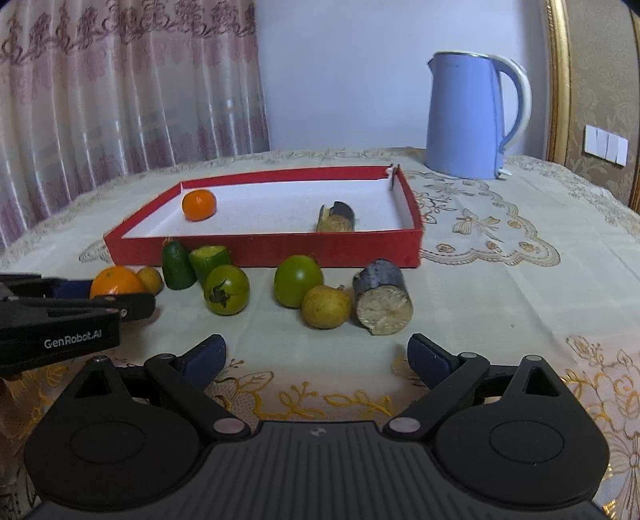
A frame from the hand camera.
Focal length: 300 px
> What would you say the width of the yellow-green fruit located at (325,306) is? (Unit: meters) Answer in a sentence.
The yellow-green fruit located at (325,306) is approximately 0.031 m in width.
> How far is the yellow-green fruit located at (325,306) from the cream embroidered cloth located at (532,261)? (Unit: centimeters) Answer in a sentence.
From the yellow-green fruit located at (325,306) to the cream embroidered cloth located at (532,261) it is 21.3 cm.
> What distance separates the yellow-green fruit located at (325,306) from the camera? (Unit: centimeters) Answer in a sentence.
In camera coordinates, the yellow-green fruit located at (325,306) has a depth of 17.8 cm.
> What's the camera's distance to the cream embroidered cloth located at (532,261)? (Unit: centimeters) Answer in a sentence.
The distance from the camera to the cream embroidered cloth located at (532,261) is 23.6 cm.
